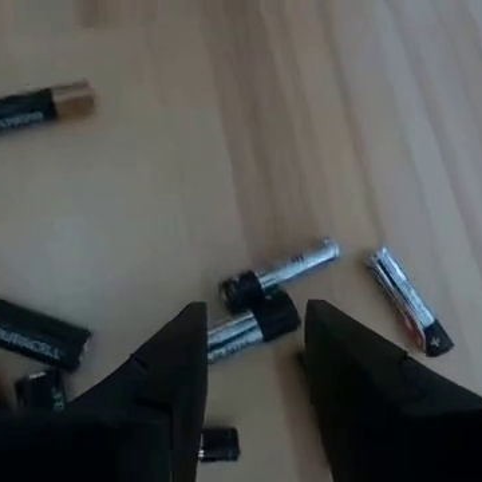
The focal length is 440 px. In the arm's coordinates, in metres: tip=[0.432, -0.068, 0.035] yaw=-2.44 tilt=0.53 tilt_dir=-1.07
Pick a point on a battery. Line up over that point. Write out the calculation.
Battery: pixel (244, 289)
Spot straight below the gripper: (223, 316)
Gap right in the image ≈ 0.007 m
Gap up in the image ≈ 0.008 m
Image right, in the arm's axes = (cos(yaw), sin(yaw)) = (cos(-2.44), sin(-2.44)) = (-0.764, -0.645)
Image up, in the arm's axes = (-sin(yaw), cos(yaw)) = (0.645, -0.764)
Move = gap right * image right + gap up * image up = 0.007 * (-0.764, -0.645) + 0.008 * (0.645, -0.764) = (0.000, -0.011) m
New position = tip + move = (0.432, -0.068) + (0.000, -0.011) = (0.432, -0.079) m
Length of the move = sqrt(0.000^2 + (-0.011)^2) = 0.011 m
Lined up before the move (within 0.02 m)? 0.011 < 0.02, so yes
